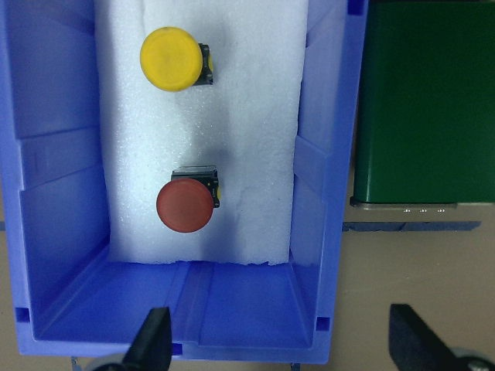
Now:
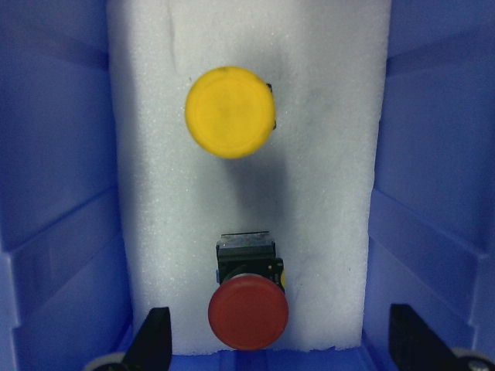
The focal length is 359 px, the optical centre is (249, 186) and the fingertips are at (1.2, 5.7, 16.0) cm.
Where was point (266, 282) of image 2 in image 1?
[199, 184]
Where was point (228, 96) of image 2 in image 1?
[168, 46]
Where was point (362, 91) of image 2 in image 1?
[287, 58]
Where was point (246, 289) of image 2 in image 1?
[183, 186]
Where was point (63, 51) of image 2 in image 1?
[61, 17]
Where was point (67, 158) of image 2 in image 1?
[61, 94]
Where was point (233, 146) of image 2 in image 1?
[172, 82]
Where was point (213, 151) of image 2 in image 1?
[158, 85]
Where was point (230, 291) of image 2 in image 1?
[172, 187]
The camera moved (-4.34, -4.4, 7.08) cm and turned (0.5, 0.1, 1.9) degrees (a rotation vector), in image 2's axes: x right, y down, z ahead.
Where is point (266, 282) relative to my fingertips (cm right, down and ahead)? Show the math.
Match in image 1: (199, 184)
Lens distortion: small
Corrected for the turn = (199, 184) rotated by (-0.5, -0.1, -1.9) degrees = (198, 189)
Shift in y = 189 − 282 = -93 px
Pixels from centre = 189 − 186 = 3 px
Depth = (focal length × move down − pixels from centre × move ahead) ÷ shift = (359 × (-4.4) − 3 × 7.08) ÷ (-93) = (-1579.6 − 21.24) ÷ (-93) = -1600.84 ÷ (-93) = 17.2 cm
Right of the camera = (x − centre x) × depth ÷ focal length = (266 − 249) × 17.2 ÷ 359 = 0.8 cm
Down from the camera = (y − centre y) × depth ÷ focal length = (282 − 186) × 17.2 ÷ 359 = 4.6 cm
Offset = (right, down, depth) − fingertips = (0.8, 4.6, 17.2) − (1.2, 5.7, 16.0) = (-0.4, -1.1, 1.2) cm
If I closed now, would that point be between the fingertips? maybe
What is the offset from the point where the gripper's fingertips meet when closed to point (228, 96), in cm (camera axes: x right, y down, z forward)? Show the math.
Match in image 1: (168, 46)
Lens distortion: small
Corrected for the turn = (168, 46) rotated by (-0.5, -0.1, -1.9) degrees = (163, 52)
Shift in x = 163 − 228 = -65 px
Pixels from centre = 163 − 249 = -86 px
Depth = (focal length × move right − pixels from centre × move ahead) ÷ shift = (359 × (-4.34) − (-86) × 7.08) ÷ (-65) = (-1558.06 − (-608.88)) ÷ (-65) = -949.18 ÷ (-65) = 14.6 cm
Right of the camera = (x − centre x) × depth ÷ focal length = (228 − 249) × 14.6 ÷ 359 = -0.9 cm
Down from the camera = (y − centre y) × depth ÷ focal length = (96 − 186) × 14.6 ÷ 359 = -3.7 cm
Offset = (right, down, depth) − fingertips = (-0.9, -3.7, 14.6) − (1.2, 5.7, 16.0) = (-2.1, -9.4, -1.4) cm
If I closed now, would that point be between the fingertips? no
